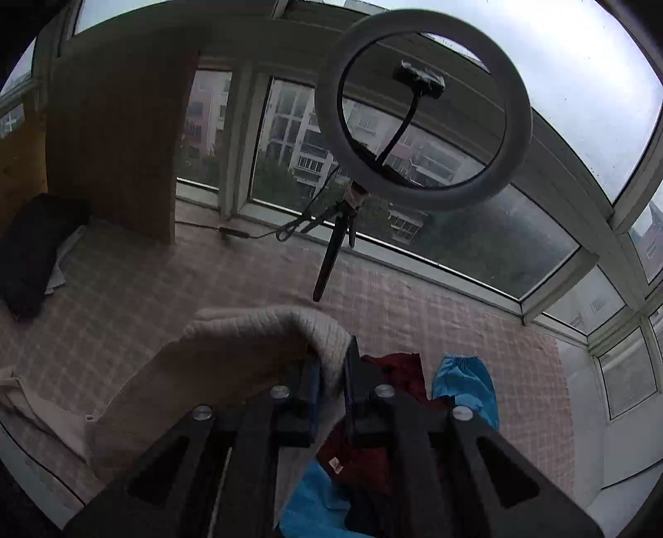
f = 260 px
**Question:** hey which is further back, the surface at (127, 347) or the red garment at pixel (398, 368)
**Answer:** The red garment at pixel (398, 368), it's more distant.

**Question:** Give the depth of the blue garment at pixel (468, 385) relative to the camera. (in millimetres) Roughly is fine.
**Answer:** It's about 398 mm away.

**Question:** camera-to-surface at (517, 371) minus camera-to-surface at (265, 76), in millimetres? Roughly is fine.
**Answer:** Depth difference is 166 mm.

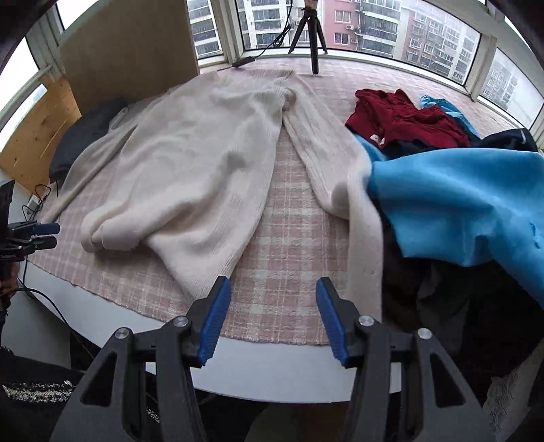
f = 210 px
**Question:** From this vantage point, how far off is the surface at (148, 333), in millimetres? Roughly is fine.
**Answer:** Approximately 68 mm.

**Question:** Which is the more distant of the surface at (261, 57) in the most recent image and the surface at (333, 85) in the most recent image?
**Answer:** The surface at (261, 57) in the most recent image is deeper.

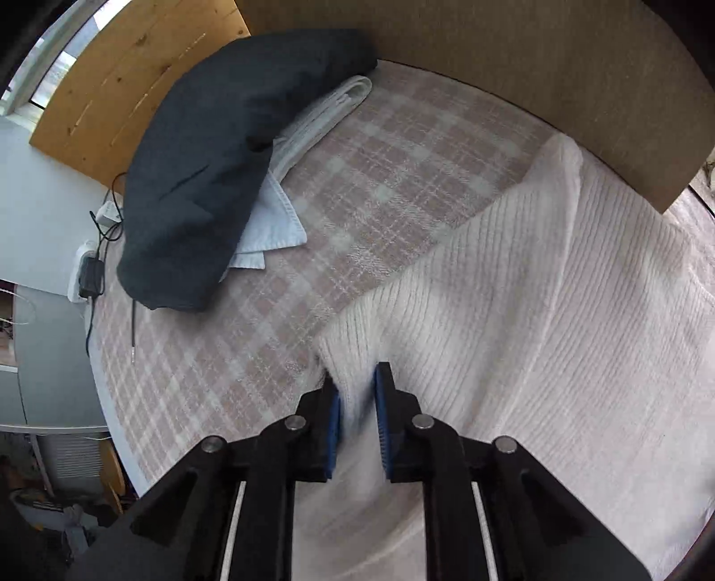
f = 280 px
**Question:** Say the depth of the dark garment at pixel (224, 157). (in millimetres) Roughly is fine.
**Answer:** I'd say 140 mm.

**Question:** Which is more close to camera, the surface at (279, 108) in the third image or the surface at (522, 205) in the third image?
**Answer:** The nearer one is the surface at (522, 205) in the third image.

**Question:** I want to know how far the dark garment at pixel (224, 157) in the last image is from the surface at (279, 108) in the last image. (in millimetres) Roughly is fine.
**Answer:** About 50 mm, straight-line.

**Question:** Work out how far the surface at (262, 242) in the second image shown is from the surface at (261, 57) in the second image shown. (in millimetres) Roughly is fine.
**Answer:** Around 581 mm, point to point.

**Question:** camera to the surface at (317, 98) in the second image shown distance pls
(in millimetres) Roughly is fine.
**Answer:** About 322 mm from the camera.

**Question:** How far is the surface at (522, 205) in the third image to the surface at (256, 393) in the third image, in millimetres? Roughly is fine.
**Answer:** That's roughly 199 mm.

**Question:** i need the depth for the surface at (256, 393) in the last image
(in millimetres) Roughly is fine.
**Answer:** The camera is 171 mm from the surface at (256, 393) in the last image.

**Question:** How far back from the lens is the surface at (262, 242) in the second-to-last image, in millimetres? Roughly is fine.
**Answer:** Its depth is about 215 mm.

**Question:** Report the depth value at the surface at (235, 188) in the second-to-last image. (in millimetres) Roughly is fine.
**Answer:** Roughly 248 mm.

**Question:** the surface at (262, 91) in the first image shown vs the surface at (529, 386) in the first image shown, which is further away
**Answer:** The surface at (529, 386) in the first image shown is further away.

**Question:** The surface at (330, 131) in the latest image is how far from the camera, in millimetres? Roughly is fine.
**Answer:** That's 188 mm.

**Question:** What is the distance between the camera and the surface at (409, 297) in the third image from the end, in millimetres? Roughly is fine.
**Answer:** Its depth is about 518 mm.

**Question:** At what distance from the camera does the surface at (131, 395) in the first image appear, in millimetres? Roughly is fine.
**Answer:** Approximately 143 mm.

